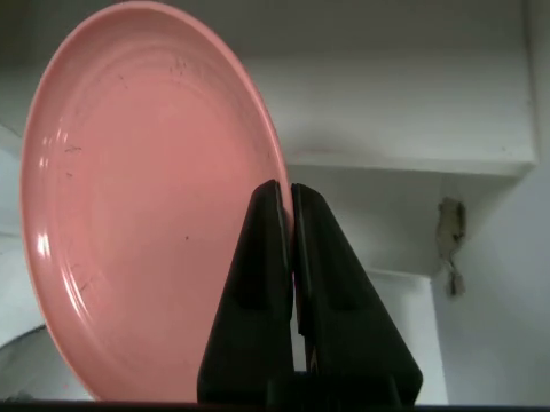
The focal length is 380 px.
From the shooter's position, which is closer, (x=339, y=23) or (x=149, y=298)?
(x=149, y=298)

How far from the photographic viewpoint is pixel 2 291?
743 mm

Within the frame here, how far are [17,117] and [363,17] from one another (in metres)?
0.32

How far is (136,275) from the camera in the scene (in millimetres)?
195

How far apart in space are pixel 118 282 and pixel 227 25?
0.748 feet

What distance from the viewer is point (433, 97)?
0.24 meters

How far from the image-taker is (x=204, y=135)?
15.9cm

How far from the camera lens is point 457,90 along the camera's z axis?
0.24 meters

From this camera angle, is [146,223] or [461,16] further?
[461,16]

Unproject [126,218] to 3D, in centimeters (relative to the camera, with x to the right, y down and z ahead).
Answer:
(-8.0, 0.7, 19.5)

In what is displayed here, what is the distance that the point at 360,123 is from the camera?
242 millimetres

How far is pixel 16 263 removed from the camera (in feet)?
2.49

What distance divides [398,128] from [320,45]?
92mm

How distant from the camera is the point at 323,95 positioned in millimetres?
255

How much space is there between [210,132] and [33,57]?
1.015 ft

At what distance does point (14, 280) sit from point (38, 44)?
0.59 m

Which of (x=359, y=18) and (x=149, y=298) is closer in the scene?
(x=149, y=298)

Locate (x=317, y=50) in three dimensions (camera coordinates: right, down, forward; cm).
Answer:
(3.1, -11.5, 27.4)

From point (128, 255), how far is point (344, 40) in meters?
0.21

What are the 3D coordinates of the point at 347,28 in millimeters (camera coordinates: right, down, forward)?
(54, -132, 275)

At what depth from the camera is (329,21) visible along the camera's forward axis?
28.3 cm
